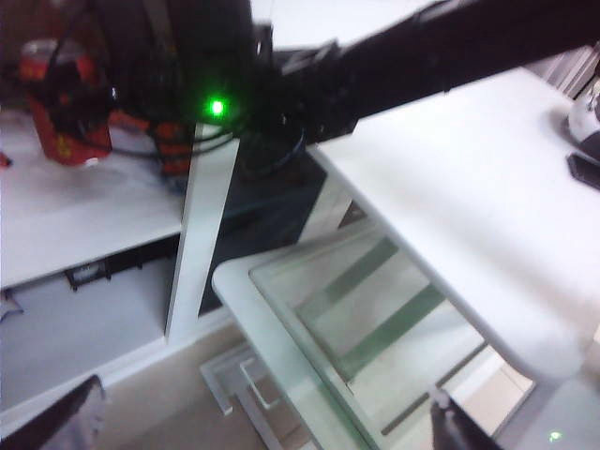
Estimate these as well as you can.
For point (38, 50) and point (235, 208), whose distance to the camera is larger?

point (235, 208)

Which of the tabletop near (450, 216) and point (292, 268) is at the greater distance from the camera?

point (292, 268)

What's farther from the viewpoint: point (495, 384) or point (312, 89)?

point (495, 384)

